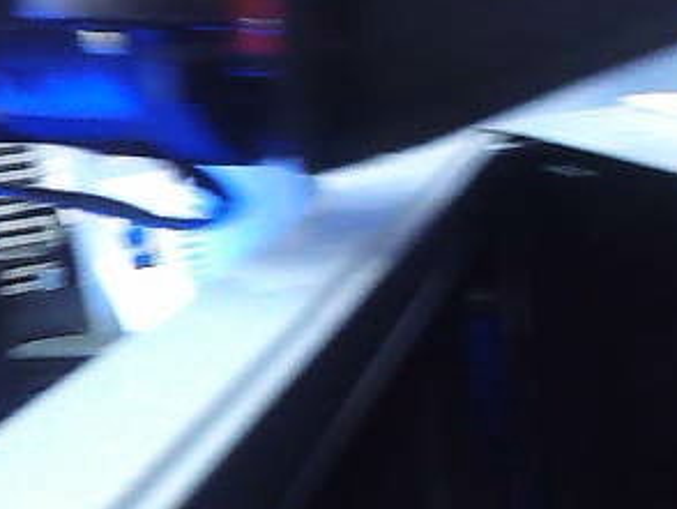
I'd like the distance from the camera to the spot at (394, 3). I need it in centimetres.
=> ~18.3 centimetres
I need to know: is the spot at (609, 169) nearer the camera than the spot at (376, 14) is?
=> no
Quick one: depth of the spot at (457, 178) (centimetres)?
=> ~25.3 centimetres
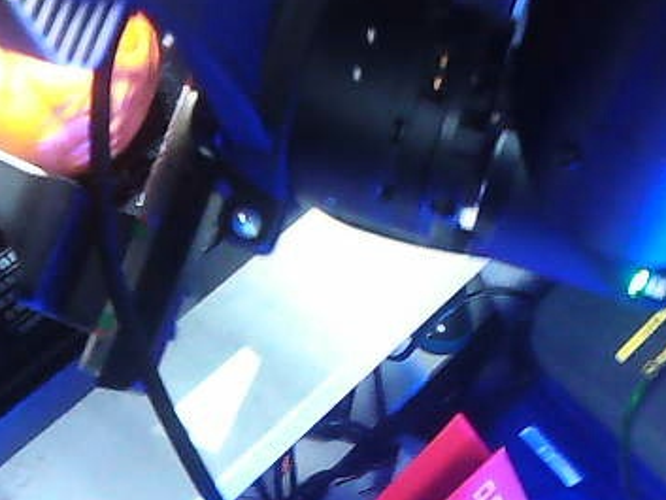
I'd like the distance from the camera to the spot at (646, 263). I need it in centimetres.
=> ~17.0 centimetres
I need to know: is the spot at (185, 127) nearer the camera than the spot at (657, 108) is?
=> no
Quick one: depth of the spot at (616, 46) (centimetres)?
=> ~13.6 centimetres
